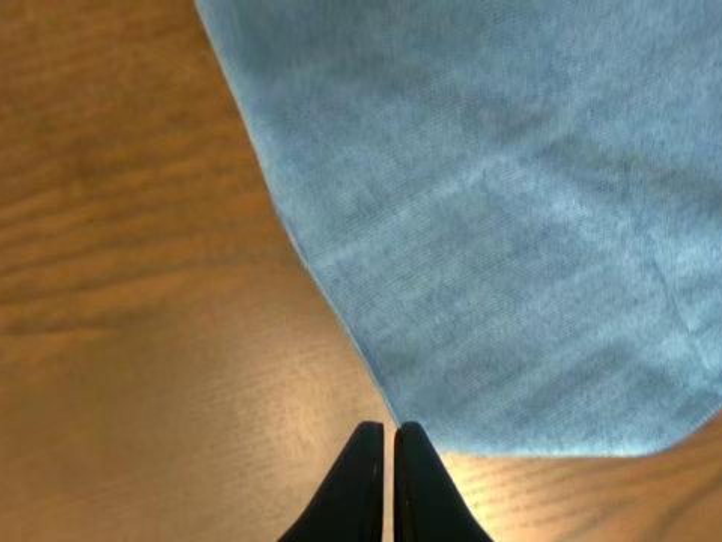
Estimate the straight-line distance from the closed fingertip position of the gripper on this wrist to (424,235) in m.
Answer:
0.14

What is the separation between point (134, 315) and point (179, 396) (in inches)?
1.77

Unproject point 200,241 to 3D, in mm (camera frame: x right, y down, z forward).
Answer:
(-74, -13, 229)

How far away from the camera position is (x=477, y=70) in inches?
8.29

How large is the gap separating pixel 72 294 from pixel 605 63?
265mm

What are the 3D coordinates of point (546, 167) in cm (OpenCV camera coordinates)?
(8.5, -4.7, 21.9)

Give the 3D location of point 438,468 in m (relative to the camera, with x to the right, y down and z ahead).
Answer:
(0.011, 0.029, 0.071)

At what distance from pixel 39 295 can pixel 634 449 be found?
0.996ft

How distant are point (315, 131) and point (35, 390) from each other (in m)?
0.18

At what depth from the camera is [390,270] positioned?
229 millimetres

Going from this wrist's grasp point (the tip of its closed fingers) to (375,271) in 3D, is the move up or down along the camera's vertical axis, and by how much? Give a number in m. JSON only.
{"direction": "up", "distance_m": 0.033}

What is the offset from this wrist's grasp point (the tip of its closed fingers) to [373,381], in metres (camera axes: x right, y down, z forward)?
(0.003, 0.021, 0.146)

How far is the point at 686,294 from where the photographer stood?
0.750 ft

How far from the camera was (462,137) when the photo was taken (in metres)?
0.22

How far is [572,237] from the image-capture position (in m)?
0.23

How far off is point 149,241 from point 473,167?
0.499 ft

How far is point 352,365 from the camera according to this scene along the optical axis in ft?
0.79

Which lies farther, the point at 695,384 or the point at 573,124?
the point at 695,384

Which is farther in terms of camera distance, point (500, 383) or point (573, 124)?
point (500, 383)

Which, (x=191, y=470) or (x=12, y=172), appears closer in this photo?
(x=12, y=172)

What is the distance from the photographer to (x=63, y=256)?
0.23 metres

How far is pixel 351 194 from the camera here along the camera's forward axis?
22.3 cm

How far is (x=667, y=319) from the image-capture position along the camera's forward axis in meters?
0.23

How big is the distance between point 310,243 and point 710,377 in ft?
0.69

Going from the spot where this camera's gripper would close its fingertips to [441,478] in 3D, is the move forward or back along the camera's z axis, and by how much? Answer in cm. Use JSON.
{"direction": "back", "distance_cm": 2.5}
